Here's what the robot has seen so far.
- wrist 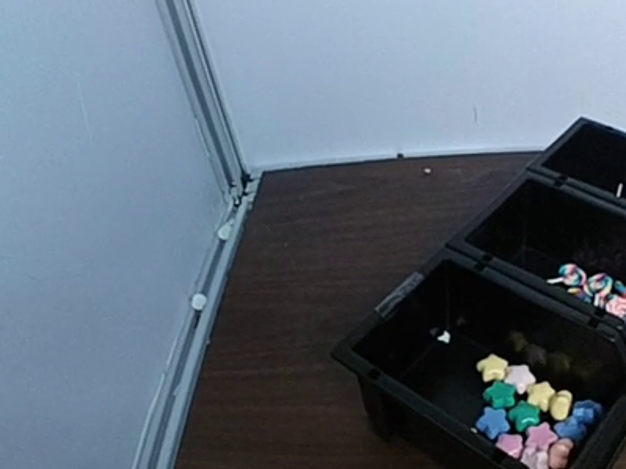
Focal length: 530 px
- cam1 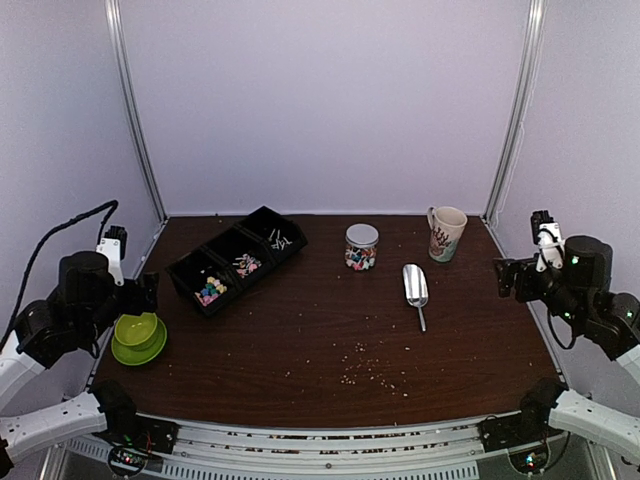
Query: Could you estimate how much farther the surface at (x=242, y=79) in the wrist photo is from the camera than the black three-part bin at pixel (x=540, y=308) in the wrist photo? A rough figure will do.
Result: 30 cm farther.
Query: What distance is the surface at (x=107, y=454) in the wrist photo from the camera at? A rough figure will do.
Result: 38 cm or so.
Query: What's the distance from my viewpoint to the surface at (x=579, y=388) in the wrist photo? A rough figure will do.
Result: Its depth is about 33 cm.
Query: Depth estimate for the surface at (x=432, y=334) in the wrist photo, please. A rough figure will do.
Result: Roughly 40 cm from the viewpoint.
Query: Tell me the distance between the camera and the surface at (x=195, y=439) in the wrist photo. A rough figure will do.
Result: The camera is 38 cm from the surface at (x=195, y=439) in the wrist photo.
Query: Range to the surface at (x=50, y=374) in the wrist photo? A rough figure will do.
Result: About 33 cm.
